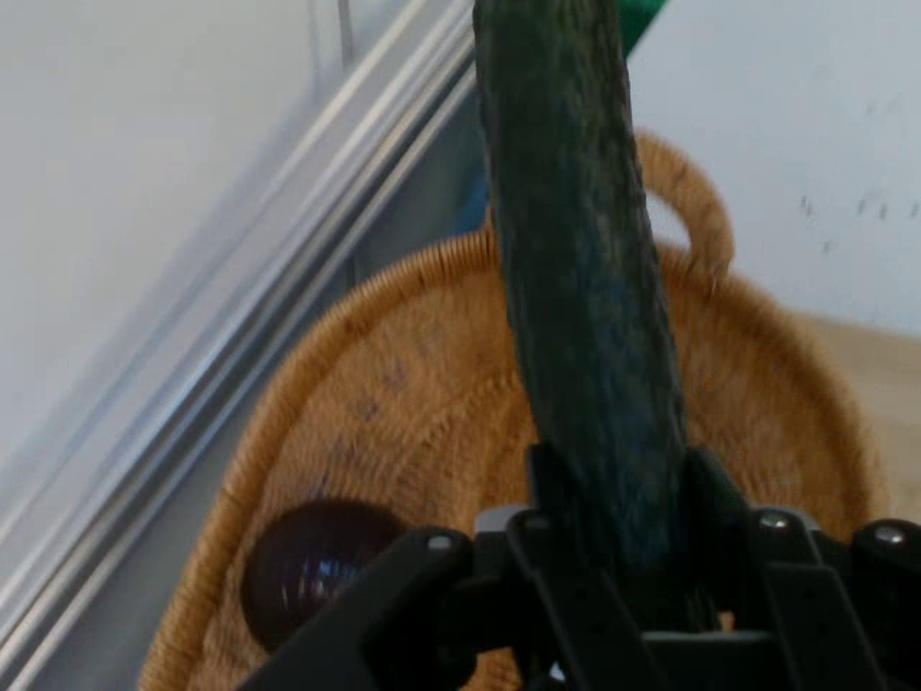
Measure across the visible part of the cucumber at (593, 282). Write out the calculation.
Real size ≈ 3.0 cm
Edges: (506, 297), (658, 272)
Size in pixels = √((658 − 506)² + (297 − 272)²) = 154 px
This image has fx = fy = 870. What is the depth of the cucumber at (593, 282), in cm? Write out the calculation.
Depth = focal length × real size / size in pixels = 870 × 3.0 / 154 = 16.9 cm
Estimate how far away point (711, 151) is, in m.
0.497
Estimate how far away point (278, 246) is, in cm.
57.0
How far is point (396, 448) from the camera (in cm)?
43.5
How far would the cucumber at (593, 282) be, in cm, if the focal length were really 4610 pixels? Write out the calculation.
Depth = focal length × real size / size in pixels = 4610 × 3.0 / 154 = 89.8 cm
